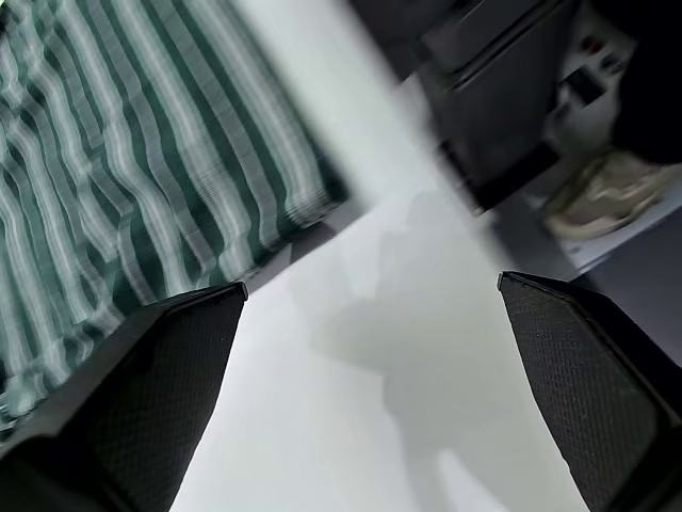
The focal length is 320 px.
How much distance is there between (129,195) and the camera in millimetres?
193

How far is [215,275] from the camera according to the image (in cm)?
17.5

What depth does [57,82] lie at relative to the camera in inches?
9.04

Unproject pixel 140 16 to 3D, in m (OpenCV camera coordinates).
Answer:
(-0.132, -0.160, 0.198)

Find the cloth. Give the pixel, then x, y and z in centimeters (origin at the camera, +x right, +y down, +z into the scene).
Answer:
(127, 160), at (-13.3, -6.7, 19.1)

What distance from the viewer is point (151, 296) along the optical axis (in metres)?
0.19

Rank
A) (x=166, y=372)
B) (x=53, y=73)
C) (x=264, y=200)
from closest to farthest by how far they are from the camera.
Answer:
(x=166, y=372), (x=264, y=200), (x=53, y=73)

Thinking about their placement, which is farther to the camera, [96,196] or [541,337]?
[96,196]

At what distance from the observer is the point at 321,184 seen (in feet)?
0.52

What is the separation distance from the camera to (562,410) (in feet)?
0.23

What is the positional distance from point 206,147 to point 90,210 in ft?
0.32

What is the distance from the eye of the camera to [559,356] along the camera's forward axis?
0.232ft

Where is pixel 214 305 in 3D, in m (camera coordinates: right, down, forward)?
(-0.036, 0.008, 0.084)

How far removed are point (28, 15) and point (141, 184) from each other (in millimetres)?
208

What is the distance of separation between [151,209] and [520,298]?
0.632 feet

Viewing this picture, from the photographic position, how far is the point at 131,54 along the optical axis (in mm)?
200

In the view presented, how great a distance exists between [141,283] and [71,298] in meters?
0.07
